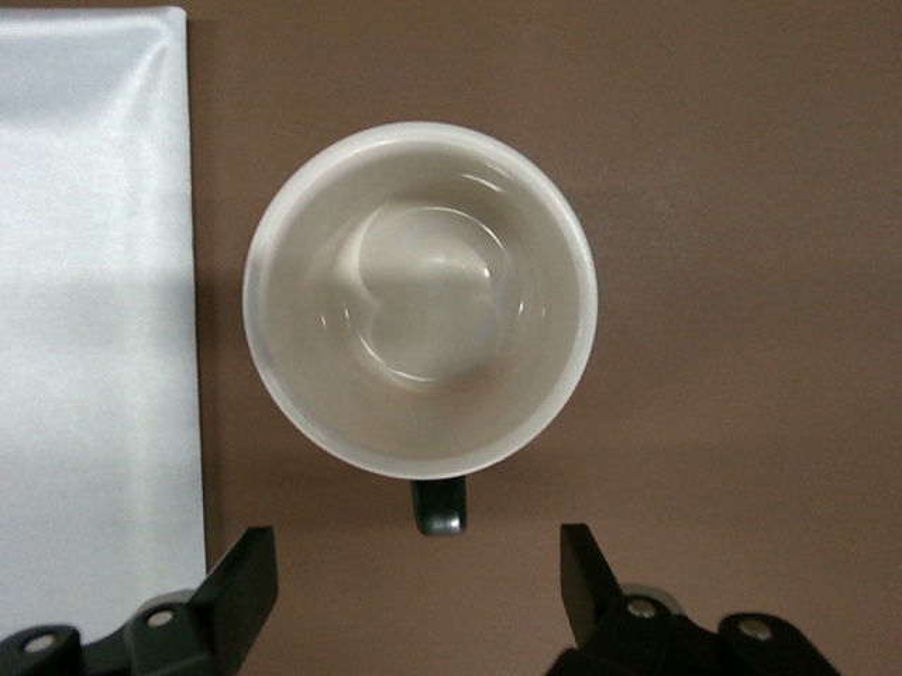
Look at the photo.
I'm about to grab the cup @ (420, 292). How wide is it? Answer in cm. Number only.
10.5

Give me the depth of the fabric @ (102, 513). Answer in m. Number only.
0.221

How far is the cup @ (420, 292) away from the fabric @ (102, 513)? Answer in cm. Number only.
16.0

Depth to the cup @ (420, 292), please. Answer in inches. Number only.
8.2

